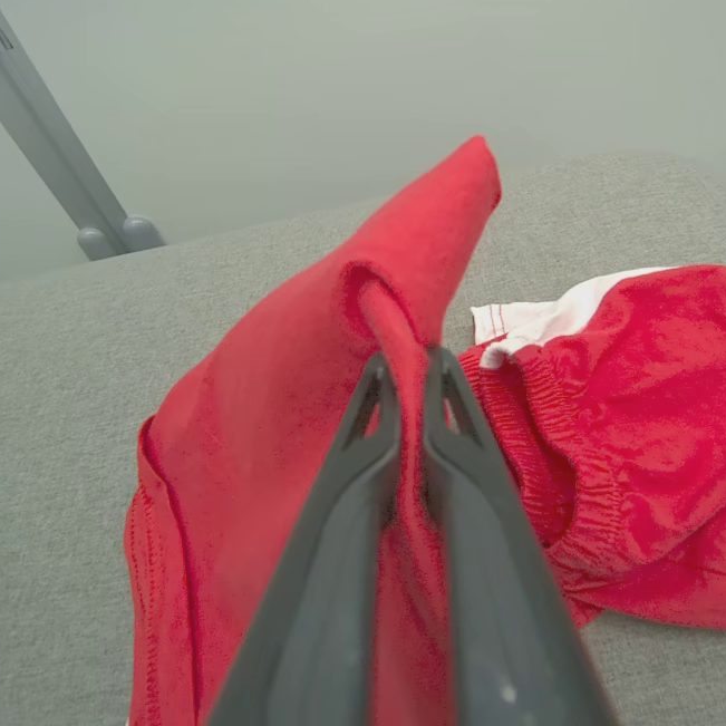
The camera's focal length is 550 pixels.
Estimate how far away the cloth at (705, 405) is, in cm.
22.8
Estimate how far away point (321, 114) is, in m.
0.674
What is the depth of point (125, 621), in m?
0.236
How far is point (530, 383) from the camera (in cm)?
22.9
